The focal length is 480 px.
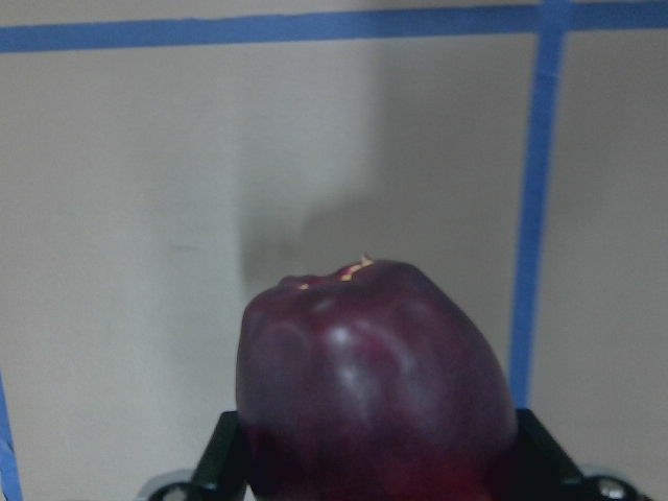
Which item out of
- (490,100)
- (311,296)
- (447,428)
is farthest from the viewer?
(490,100)

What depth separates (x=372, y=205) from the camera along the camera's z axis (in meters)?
0.202

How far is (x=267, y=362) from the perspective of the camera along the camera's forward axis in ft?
0.527

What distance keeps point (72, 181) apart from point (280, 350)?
12.2 centimetres

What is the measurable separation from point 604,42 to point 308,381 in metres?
0.167

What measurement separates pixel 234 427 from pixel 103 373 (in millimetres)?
117

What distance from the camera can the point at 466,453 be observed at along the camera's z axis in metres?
0.144

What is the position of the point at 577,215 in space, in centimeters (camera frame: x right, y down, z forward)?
(9.9, -1.5, 19.9)

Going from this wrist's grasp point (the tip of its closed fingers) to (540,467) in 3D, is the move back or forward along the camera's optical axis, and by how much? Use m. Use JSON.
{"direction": "back", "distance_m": 0.040}

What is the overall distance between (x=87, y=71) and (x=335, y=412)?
6.51 inches

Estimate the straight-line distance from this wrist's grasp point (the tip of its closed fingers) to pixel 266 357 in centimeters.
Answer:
4.2

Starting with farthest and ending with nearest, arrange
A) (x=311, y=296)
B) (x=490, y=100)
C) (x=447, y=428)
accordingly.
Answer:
(x=490, y=100)
(x=311, y=296)
(x=447, y=428)

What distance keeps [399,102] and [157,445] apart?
19.2cm

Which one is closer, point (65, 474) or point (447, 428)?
point (447, 428)

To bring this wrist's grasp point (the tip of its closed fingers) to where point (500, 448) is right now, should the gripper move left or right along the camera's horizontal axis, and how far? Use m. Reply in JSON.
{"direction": "right", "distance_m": 0.037}

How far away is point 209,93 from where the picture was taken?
0.195 meters

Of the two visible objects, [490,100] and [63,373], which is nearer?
[490,100]

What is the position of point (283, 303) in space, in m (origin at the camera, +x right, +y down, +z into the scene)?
(-0.019, 0.018, 0.170)

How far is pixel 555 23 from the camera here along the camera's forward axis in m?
0.184

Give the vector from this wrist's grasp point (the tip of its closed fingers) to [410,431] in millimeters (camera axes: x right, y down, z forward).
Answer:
(9, -5, -18)

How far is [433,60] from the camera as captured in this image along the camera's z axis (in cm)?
18.9

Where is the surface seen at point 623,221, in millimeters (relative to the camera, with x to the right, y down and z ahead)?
(118, -13, 199)

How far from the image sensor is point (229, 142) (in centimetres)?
19.9

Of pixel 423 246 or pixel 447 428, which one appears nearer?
pixel 447 428

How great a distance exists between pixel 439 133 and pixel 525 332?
94mm

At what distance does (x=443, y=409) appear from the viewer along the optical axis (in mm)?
145

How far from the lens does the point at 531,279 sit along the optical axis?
0.206 meters
